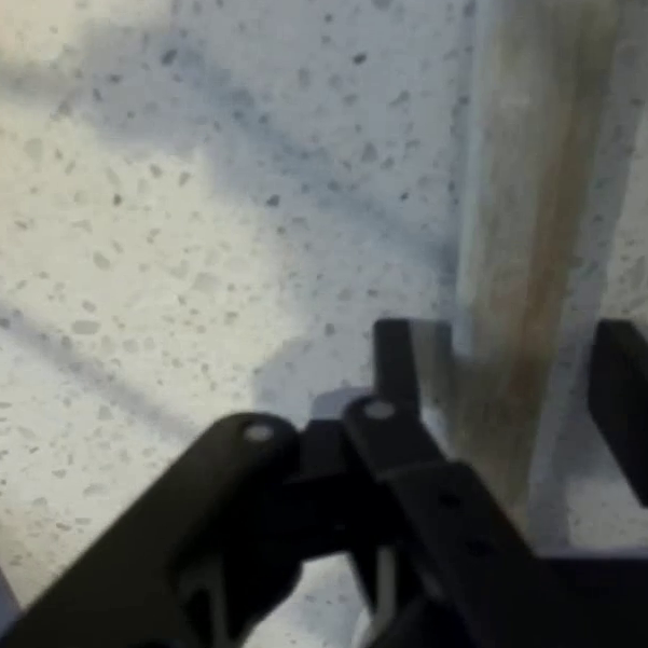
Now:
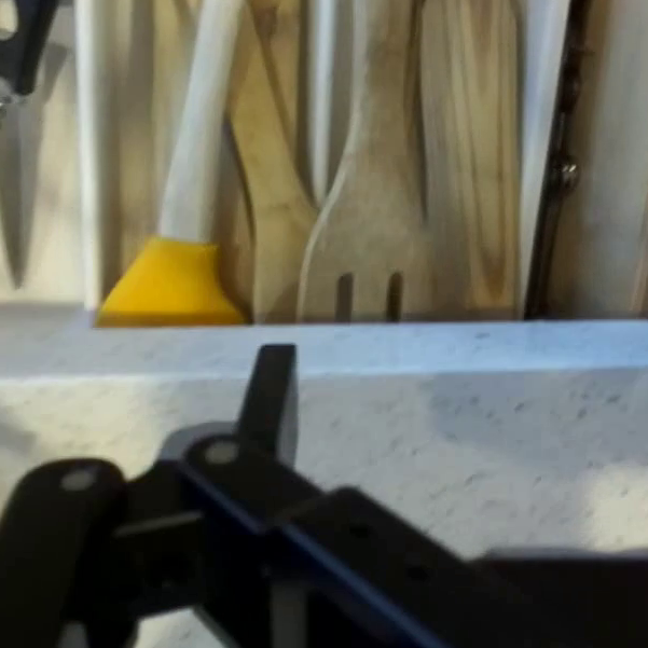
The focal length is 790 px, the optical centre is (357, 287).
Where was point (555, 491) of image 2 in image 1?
out of view
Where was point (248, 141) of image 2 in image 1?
out of view
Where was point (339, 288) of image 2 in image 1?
out of view
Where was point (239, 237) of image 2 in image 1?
out of view
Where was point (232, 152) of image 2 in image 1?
out of view
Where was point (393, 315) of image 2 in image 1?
out of view
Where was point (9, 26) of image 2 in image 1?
out of view
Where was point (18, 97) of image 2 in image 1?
out of view
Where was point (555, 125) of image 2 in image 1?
out of view
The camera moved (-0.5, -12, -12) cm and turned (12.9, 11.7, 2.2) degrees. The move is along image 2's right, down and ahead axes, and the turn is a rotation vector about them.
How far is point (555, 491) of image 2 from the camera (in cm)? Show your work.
Match in image 1: out of view, so can't triangulate
Depth ≈ 26.5 cm
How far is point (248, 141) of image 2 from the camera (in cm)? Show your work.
Match in image 1: out of view, so can't triangulate
Depth ≈ 31.5 cm
